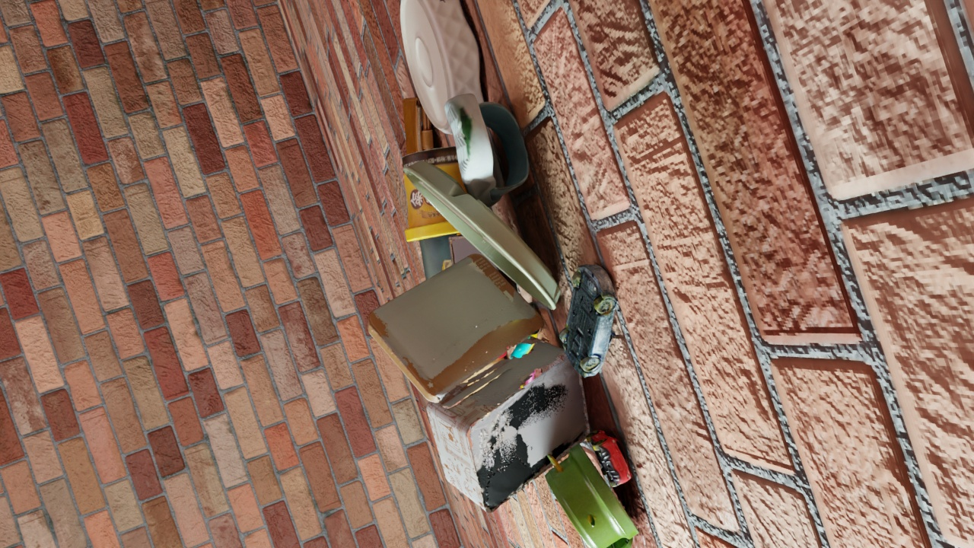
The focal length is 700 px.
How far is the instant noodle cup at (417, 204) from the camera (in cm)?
94.9
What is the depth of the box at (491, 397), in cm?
81.0
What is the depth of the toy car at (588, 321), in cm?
68.7
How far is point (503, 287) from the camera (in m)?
0.943
